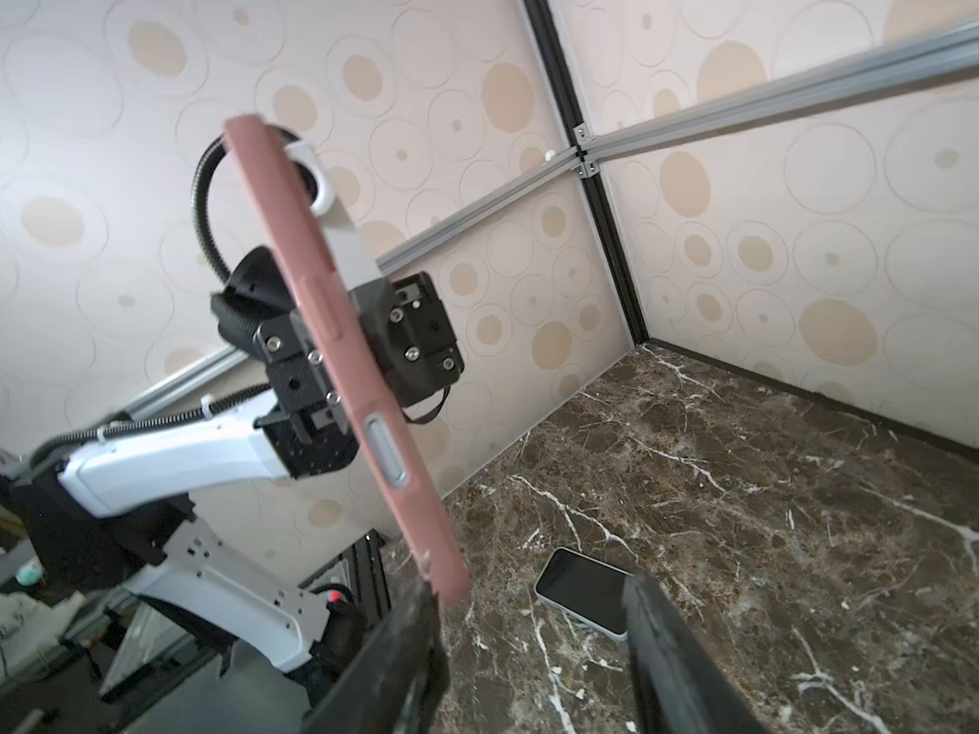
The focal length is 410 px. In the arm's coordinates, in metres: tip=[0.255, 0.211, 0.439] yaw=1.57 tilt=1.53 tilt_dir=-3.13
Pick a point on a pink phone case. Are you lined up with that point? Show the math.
Pink phone case: pixel (256, 148)
Spot straight below the gripper: below the image
Error right in the image ≈ -0.032 m
Error up in the image ≈ 0.058 m
Image right, in the arm's axes = (cos(yaw), sin(yaw)) = (cos(1.57), sin(1.57)) = (0.001, 1.000)
Image up, in the arm's axes = (-sin(yaw), cos(yaw)) = (-1.000, 0.001)
Move = error right × image right + error up × image up = -0.032 × (0.001, 1.000) + 0.058 × (-1.000, 0.001) = (-0.058, -0.032) m
Goal = tip + move = (0.255, 0.211) + (-0.058, -0.032) = (0.197, 0.179) m
Length of the move = √((-0.058)² + (-0.032)²) = 0.066 m
Lined up (within 0.02 m)? 0.066 ≥ 0.02, so no
